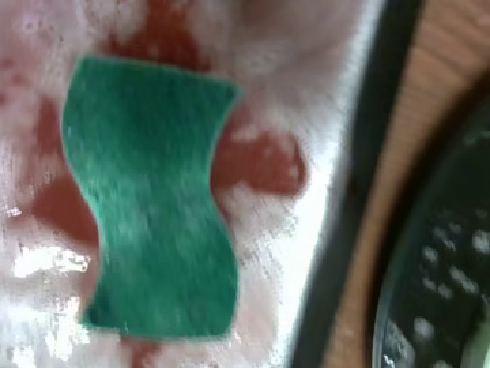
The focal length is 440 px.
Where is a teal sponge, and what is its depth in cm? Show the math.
Pixel: (153, 217)
Opposite edges: (147, 338), (151, 63)
Size in the image = sqrt((151 - 147)**2 + (338 - 63)**2) = 275 px
Physical size ~ 11.5 cm
Distance = focal length * physical size / size in the image = 440 * 11.5 / 275 = 18.4 cm
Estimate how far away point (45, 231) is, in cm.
19.3
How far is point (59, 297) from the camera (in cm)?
19.9
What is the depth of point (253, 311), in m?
0.223
